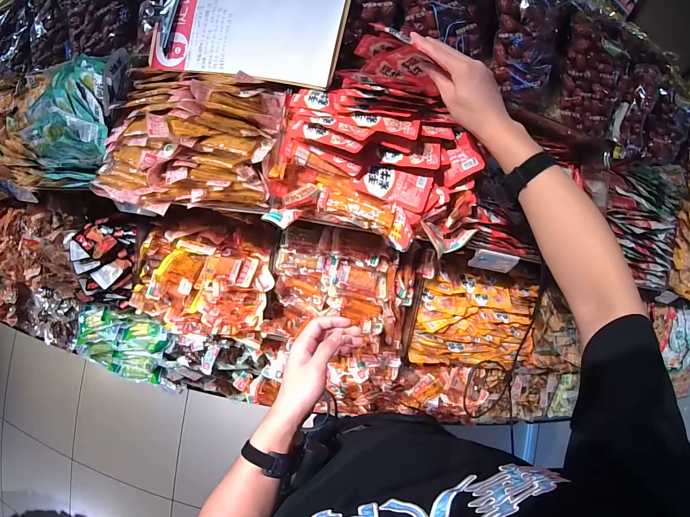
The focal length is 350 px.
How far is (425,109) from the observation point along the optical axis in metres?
0.45

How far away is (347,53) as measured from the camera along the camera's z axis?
49.1 centimetres

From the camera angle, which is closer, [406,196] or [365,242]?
[406,196]

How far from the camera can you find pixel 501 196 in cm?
40.1

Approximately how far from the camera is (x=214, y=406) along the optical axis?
1384 mm

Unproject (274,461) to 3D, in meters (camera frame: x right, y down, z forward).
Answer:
(-0.080, 0.246, 0.362)

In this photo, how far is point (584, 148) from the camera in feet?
1.88

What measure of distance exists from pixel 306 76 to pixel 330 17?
0.324ft

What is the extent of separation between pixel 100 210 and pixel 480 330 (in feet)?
2.91

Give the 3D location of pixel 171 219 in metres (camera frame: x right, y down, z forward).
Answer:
(-0.359, -0.083, 0.658)

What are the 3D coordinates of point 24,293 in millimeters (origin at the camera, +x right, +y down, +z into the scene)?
(-1087, 118, 805)

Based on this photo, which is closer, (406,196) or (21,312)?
(406,196)

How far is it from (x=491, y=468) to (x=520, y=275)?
0.54 m

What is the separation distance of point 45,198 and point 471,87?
35.94 inches

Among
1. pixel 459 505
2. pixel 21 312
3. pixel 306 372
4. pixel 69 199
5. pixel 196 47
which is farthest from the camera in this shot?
pixel 21 312

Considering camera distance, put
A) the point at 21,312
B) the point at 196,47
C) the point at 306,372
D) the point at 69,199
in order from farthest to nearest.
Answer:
the point at 21,312 > the point at 69,199 > the point at 196,47 > the point at 306,372

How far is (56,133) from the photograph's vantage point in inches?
15.40

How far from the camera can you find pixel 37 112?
1.341 feet

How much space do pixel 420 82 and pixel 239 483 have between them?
581 mm

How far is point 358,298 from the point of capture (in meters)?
0.70

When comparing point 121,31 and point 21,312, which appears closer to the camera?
point 121,31

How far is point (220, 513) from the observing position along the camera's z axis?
1.049 ft

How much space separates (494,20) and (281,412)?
2.139ft
